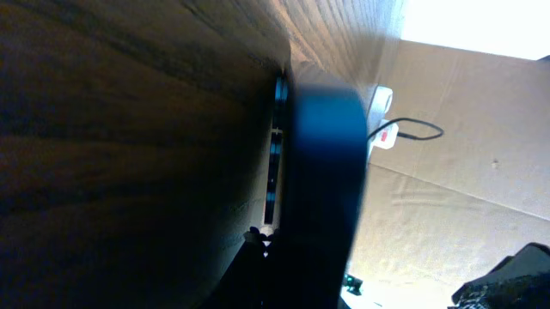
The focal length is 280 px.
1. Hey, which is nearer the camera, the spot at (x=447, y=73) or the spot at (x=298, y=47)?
the spot at (x=298, y=47)
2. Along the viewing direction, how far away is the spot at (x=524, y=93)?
76.1 centimeters
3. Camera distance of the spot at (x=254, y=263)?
7.5 centimeters
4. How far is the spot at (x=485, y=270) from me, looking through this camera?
83.8 centimeters
